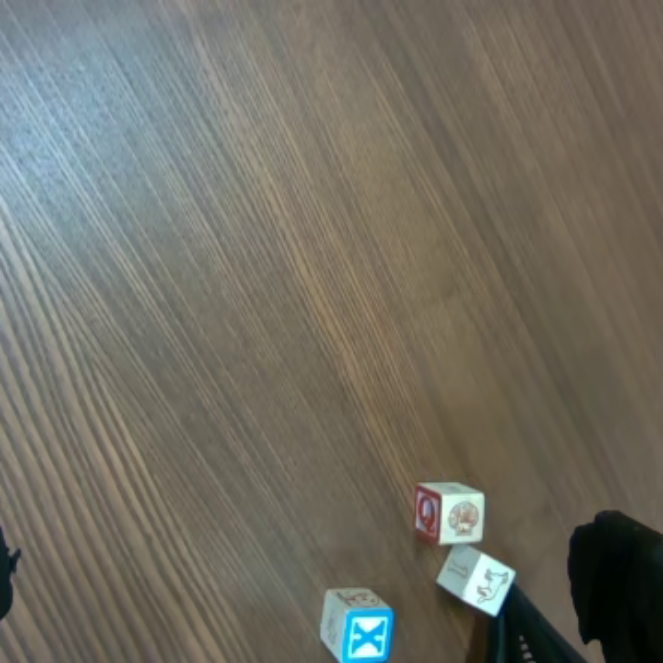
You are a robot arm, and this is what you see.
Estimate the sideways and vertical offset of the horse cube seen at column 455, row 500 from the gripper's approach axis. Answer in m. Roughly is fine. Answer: right: 0.09 metres, then down: 0.17 metres
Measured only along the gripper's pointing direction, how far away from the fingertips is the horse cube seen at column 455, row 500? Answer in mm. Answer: 202 millimetres
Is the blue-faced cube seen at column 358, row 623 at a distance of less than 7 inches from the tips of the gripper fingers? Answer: nope
